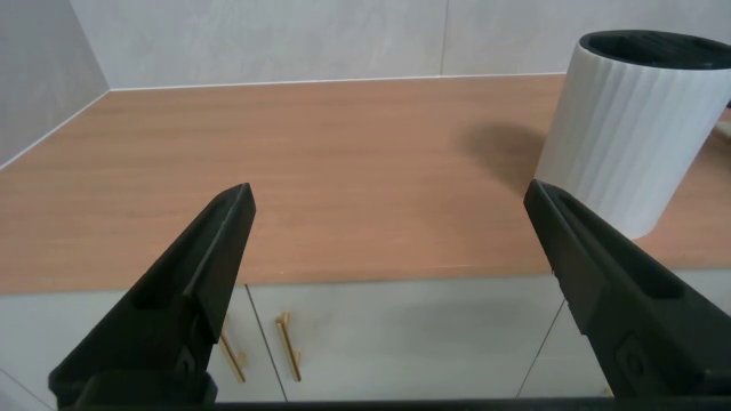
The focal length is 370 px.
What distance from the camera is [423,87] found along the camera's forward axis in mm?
850

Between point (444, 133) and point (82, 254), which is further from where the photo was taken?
point (444, 133)

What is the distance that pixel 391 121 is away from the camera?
704 mm

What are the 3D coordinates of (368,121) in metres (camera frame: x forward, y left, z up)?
(0.706, -0.008, 0.167)

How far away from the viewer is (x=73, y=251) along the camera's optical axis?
434mm

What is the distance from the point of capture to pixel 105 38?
795 mm

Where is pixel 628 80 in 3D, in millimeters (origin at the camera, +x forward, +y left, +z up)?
(341, -248, 121)

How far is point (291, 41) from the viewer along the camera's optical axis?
2.708 ft

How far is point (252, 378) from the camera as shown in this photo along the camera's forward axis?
0.573 metres

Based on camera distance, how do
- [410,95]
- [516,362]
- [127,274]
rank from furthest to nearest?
[410,95], [516,362], [127,274]

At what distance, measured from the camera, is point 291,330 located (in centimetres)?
48.4

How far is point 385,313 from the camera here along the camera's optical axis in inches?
18.43

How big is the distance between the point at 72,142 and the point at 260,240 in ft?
1.569

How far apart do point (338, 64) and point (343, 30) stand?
76 mm

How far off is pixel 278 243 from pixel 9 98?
0.587m

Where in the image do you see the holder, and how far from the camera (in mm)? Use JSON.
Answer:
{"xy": [628, 126], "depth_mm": 359}

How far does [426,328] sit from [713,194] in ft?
1.463

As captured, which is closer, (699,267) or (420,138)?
(699,267)
